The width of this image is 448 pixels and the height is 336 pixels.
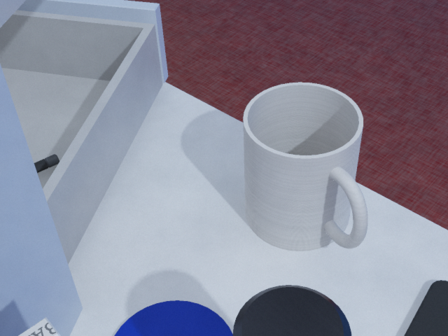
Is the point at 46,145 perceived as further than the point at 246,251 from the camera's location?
Yes

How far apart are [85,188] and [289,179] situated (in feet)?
0.51

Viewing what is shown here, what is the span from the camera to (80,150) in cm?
45.9

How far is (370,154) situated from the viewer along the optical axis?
1.79 metres

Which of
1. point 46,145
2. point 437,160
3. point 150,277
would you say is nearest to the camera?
point 150,277

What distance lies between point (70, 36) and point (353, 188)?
0.32 m

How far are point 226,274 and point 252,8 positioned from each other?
2043mm

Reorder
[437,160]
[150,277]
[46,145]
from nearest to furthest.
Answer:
1. [150,277]
2. [46,145]
3. [437,160]

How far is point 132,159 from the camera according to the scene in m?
0.56

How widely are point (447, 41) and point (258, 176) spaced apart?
76.23 inches

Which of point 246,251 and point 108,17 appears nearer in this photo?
point 246,251

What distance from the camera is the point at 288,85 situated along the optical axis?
474 mm

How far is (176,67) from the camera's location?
6.994ft

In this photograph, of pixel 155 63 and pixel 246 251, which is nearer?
pixel 246 251

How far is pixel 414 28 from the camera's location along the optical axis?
225.0 centimetres

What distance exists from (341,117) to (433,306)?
0.15 metres

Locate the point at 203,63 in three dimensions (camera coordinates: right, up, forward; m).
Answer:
(-0.070, 0.353, 2.144)

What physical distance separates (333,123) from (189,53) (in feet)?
5.75

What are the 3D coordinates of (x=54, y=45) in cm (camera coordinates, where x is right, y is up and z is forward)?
(-16.3, 11.7, 61.1)

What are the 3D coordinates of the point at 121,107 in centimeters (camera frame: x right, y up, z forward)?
(-8.5, 5.0, 52.5)

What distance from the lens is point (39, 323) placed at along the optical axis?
265 mm

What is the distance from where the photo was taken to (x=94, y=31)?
587 millimetres

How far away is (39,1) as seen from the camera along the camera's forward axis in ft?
1.93
